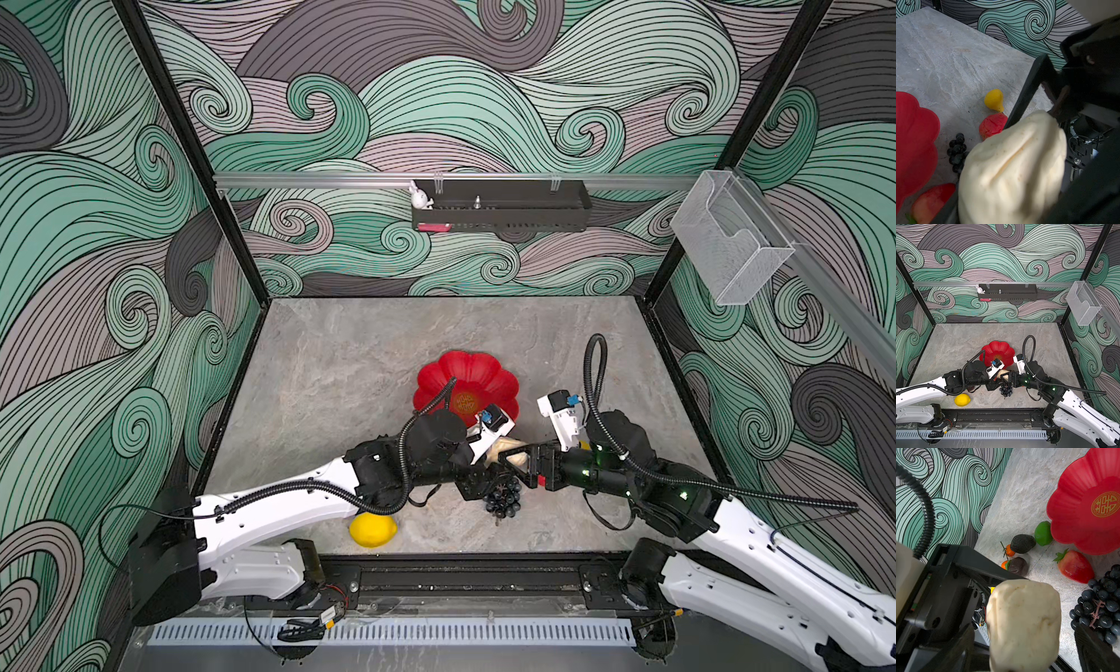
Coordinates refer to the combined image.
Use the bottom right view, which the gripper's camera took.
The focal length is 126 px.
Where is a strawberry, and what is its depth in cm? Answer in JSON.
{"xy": [1075, 566], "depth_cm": 25.5}
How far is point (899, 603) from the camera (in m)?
0.10
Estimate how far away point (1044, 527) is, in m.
0.34
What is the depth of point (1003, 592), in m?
0.09
